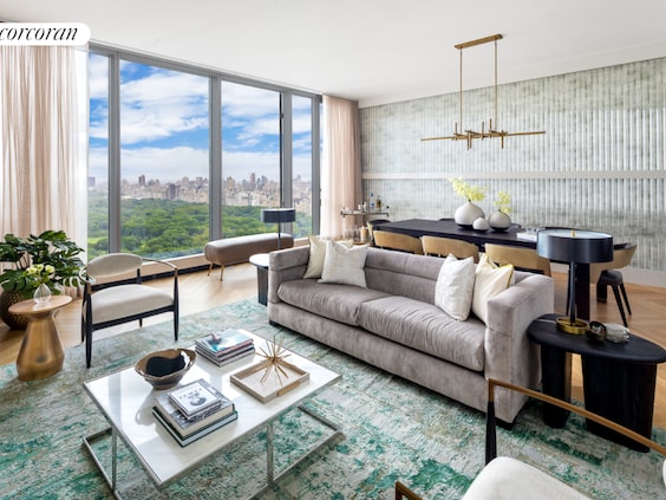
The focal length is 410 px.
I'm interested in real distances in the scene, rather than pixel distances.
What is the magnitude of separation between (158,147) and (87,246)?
5.57 feet

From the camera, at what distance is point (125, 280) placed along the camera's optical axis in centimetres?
527

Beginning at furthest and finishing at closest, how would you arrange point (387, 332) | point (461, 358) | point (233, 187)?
1. point (233, 187)
2. point (387, 332)
3. point (461, 358)

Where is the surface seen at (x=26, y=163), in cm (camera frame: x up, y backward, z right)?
(91, -432, -322)

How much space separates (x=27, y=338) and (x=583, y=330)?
3.52 m

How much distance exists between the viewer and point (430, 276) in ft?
10.4

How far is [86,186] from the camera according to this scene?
4.80m

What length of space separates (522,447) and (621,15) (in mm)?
4441

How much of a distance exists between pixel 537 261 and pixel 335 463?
106 inches

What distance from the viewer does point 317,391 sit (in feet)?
6.39

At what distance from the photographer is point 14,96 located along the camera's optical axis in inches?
166

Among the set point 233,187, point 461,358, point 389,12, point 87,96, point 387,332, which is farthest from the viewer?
point 233,187

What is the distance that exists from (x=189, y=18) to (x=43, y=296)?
118 inches

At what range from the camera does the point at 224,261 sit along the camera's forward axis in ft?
18.5

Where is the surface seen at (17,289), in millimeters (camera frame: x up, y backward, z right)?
(-274, -2896, -2222)

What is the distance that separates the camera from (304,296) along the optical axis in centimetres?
335

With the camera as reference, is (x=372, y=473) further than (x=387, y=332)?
No

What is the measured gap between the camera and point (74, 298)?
4710mm

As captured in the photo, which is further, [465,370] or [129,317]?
[129,317]

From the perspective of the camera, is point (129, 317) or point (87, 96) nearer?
point (129, 317)

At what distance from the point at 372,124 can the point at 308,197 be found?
78.9 inches

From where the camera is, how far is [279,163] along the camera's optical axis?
288 inches

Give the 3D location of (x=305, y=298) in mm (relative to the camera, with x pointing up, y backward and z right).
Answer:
(-397, -3327, -225)
